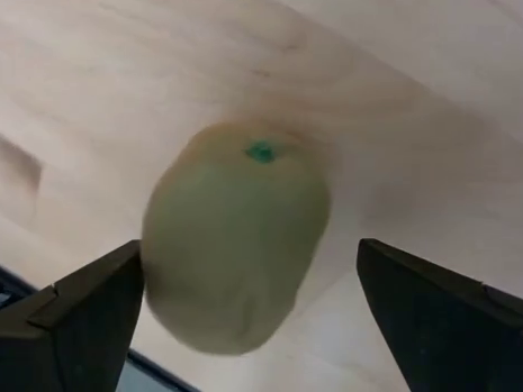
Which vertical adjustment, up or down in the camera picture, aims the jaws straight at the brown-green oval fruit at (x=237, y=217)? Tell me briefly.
Camera frame says up.
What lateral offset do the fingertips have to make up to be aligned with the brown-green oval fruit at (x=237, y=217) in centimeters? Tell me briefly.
0.6 cm left, more or less.
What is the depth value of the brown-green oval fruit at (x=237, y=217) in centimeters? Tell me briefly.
The camera is 8.2 cm from the brown-green oval fruit at (x=237, y=217).
